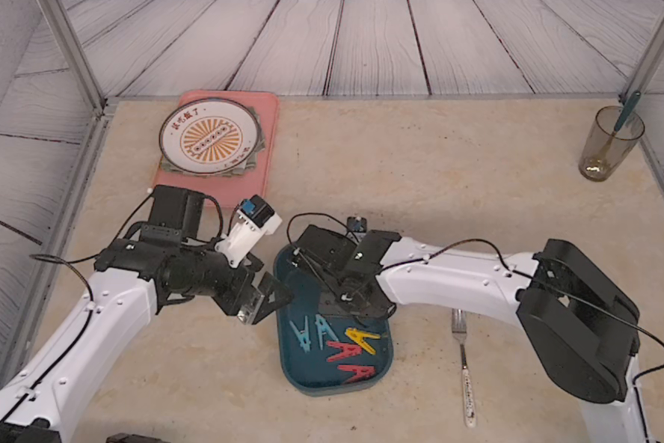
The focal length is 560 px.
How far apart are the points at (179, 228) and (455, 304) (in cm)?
32.5
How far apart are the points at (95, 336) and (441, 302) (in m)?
0.34
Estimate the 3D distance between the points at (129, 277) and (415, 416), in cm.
48.7
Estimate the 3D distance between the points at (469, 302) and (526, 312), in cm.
7.7
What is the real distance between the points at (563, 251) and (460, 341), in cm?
40.9
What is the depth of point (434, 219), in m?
1.04
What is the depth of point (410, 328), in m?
0.91
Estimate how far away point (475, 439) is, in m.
0.80
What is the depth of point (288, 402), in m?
0.84
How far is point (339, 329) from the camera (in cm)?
89.0
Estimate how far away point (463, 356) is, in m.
0.87
